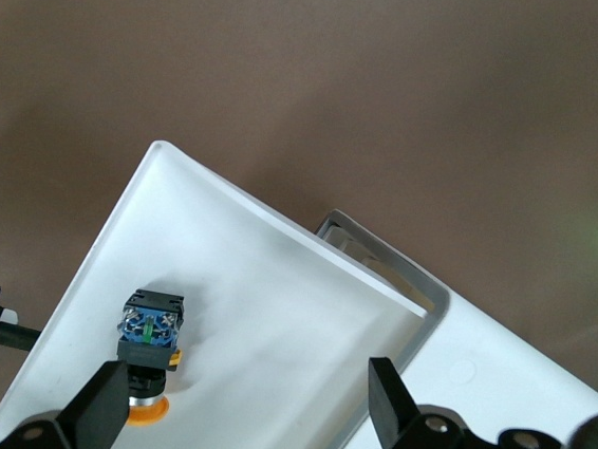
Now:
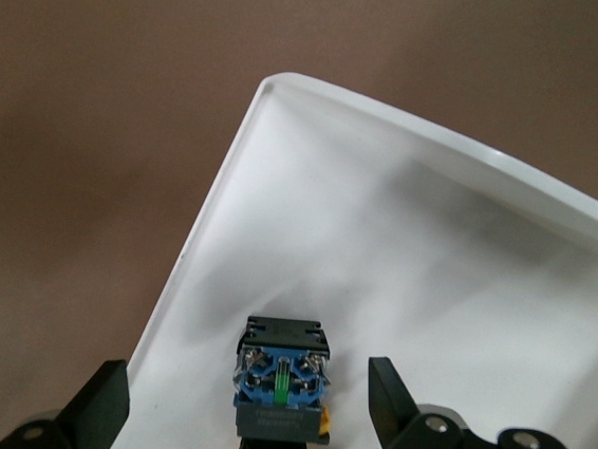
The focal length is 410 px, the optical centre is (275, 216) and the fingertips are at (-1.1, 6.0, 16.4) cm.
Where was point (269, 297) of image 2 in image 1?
[152, 278]
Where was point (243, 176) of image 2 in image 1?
[140, 200]
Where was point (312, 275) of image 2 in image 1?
[181, 267]
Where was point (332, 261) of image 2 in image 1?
[195, 261]
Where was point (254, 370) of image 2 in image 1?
[131, 321]
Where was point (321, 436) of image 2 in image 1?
[170, 366]
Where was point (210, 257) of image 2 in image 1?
[115, 249]
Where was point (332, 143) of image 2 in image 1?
[201, 188]
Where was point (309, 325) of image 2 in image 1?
[174, 298]
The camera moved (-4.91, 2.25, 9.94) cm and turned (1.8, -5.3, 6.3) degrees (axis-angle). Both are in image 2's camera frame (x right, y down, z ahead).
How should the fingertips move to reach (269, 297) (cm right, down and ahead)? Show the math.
Match in image 1: (152, 278)
Lens distortion: small
Corrected for the turn = (152, 278) rotated by (-1.8, 5.3, -6.3) degrees = (200, 301)
Shift in x = 200 - 269 = -69 px
Pixels from centre = 200 - 275 = -75 px
Depth = (focal length * move right - pixels from centre * move ahead) / shift = (410 * (-4.91) - (-75) * 9.94) / (-69) = (-2013.1 - (-745.5)) / (-69) = -1267.6 / (-69) = 18.4 cm
Right of the camera = (x - centre x) * depth / focal length = (269 - 275) * 18.4 / 410 = -0.3 cm
Down from the camera = (y - centre y) * depth / focal length = (297 - 216) * 18.4 / 410 = 3.6 cm
Offset = (right, down, depth) - fingertips = (-0.3, 3.6, 18.4) - (-1.1, 6.0, 16.4) = (0.8, -2.4, 2.0) cm
Would the fingertips close on that exact spot? no
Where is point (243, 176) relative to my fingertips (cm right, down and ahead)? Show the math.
Match in image 1: (140, 200)
Lens distortion: small
Corrected for the turn = (140, 200) rotated by (-1.8, 5.3, -6.3) degrees = (181, 226)
Shift in x = 181 - 243 = -62 px
Pixels from centre = 181 - 275 = -94 px
Depth = (focal length * move right - pixels from centre * move ahead) / shift = (410 * (-4.91) - (-94) * 9.94) / (-62) = (-2013.1 - (-934.36)) / (-62) = -1078.74 / (-62) = 17.4 cm
Right of the camera = (x - centre x) * depth / focal length = (243 - 275) * 17.4 / 410 = -1.4 cm
Down from the camera = (y - centre y) * depth / focal length = (176 - 216) * 17.4 / 410 = -1.7 cm
Offset = (right, down, depth) - fingertips = (-1.4, -1.7, 17.4) - (-1.1, 6.0, 16.4) = (-0.3, -7.7, 1.0) cm
Would the fingertips close on that exact spot? no
